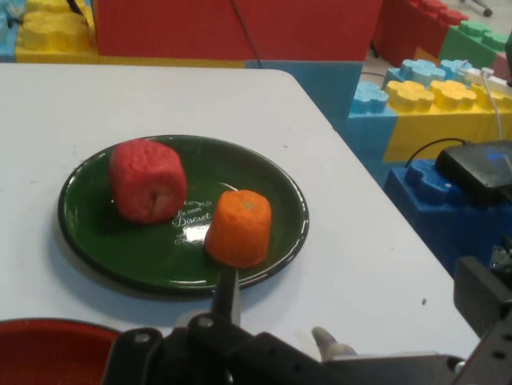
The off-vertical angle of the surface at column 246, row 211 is 85 deg.
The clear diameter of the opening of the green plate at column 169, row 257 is 0.21 meters.
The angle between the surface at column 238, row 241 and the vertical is 14 deg.
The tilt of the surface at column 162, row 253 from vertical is 87 deg.
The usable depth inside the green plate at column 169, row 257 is 0.03 meters.
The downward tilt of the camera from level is 36 deg.
